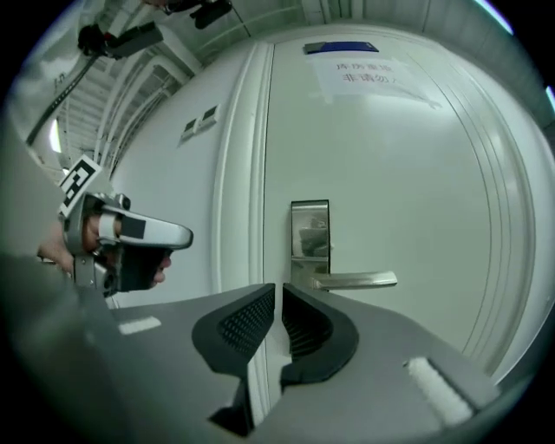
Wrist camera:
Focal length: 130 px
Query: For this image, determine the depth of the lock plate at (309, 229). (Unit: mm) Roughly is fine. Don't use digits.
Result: Two hundred twenty-two millimetres
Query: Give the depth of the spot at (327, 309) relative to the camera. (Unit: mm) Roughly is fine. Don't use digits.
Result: Sixty-four millimetres
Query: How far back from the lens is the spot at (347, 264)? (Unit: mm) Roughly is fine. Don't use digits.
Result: Two hundred one millimetres
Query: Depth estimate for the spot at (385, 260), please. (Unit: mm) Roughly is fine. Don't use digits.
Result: One hundred seventy-eight millimetres
